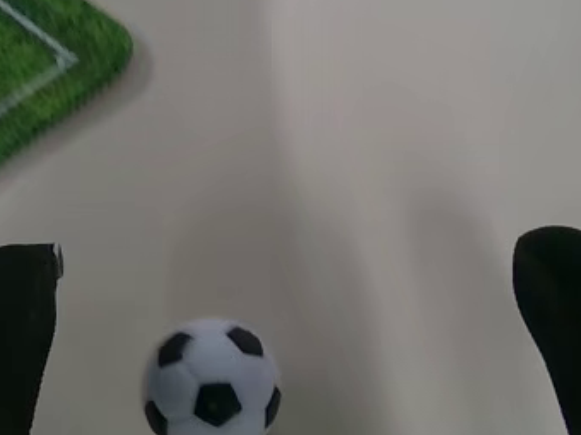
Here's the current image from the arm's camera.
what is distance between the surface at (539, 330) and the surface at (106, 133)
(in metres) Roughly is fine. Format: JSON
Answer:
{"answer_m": 0.11}
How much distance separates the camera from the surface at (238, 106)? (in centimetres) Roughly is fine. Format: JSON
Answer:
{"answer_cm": 17}
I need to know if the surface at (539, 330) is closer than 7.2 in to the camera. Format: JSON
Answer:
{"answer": true}
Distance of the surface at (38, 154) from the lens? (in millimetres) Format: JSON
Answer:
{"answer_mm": 164}
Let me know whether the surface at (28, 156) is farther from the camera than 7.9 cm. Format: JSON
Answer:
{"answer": true}
